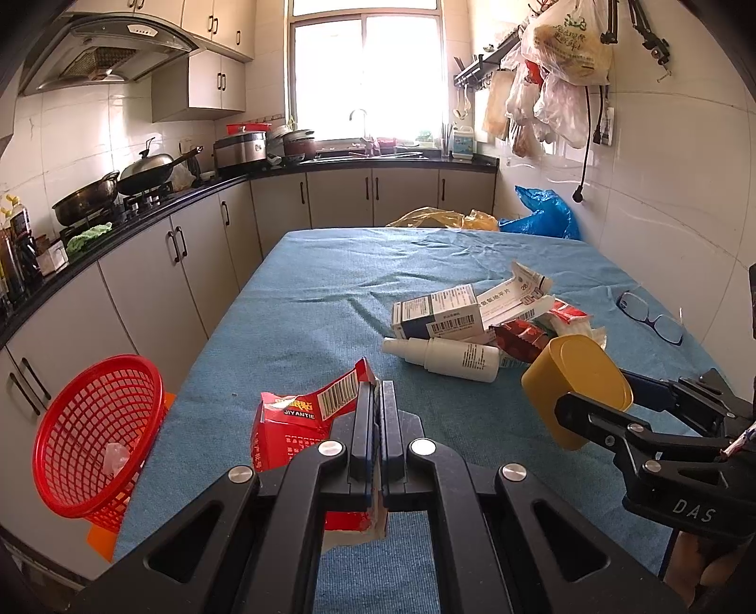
Q1. From this vantage point, how far off is the blue tablecloth at (331, 293) in centimeters? Return JSON.
A1. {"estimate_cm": 35.4}

Q2. From this vantage point, how far off is the torn red packet at (293, 425) in centimeters? Return JSON.
A2. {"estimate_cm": 11.8}

Q3. From this vantage point, how far off is the white bottle at (449, 359) in centimeters? Return JSON.
A3. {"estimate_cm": 22.5}

Q4. how wide would u say the white bottle at (449, 359) is
In centimeters, please. Return JSON.
A4. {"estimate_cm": 2.9}

Q5. Measure the white bottle at (449, 359) to the blue tablecloth at (331, 293), straight line. In centimeters, please. Return JSON.
A5. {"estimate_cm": 18.3}

